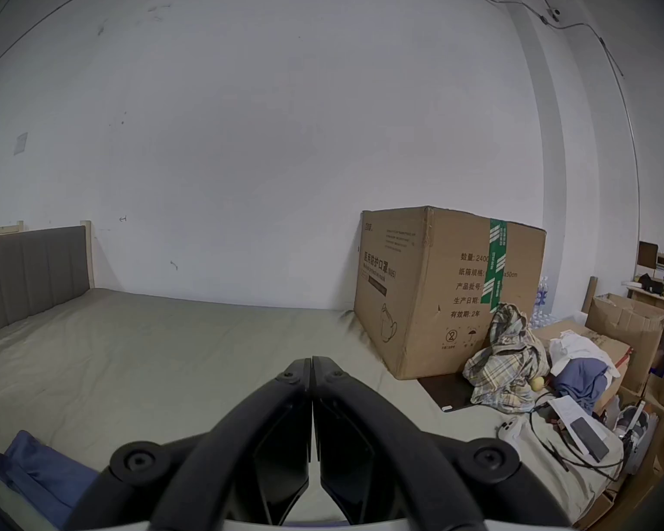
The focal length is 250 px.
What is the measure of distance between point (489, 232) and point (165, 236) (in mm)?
1358

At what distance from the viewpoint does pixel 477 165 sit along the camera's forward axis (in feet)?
3.968

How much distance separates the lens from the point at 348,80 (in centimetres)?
102.2

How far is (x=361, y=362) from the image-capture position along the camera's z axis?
0.751 meters

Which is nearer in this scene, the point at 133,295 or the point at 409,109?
the point at 133,295

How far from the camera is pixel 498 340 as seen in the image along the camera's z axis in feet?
2.014

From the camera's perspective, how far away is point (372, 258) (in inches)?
39.64

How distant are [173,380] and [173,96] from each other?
4.293 feet

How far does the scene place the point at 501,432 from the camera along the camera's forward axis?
0.403 metres

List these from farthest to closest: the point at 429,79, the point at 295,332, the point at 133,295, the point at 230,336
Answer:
1. the point at 429,79
2. the point at 133,295
3. the point at 295,332
4. the point at 230,336

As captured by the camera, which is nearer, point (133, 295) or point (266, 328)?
point (266, 328)

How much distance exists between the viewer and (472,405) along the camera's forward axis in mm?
528

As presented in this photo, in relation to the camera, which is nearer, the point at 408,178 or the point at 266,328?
the point at 266,328

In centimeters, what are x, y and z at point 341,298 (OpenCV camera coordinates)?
(5.0, 16.6, 123.8)

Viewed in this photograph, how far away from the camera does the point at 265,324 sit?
95.8 cm

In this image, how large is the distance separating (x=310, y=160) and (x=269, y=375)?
0.923 meters

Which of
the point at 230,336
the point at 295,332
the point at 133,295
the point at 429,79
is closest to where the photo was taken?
the point at 230,336

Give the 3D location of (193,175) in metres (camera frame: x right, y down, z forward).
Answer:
(-0.665, -0.432, 1.005)

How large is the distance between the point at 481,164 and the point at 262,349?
1.493 m

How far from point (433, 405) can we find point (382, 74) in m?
1.465

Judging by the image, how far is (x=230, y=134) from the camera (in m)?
0.996

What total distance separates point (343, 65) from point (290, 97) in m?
0.351

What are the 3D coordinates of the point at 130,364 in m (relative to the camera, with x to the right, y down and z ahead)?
(-0.570, 0.293, 0.508)
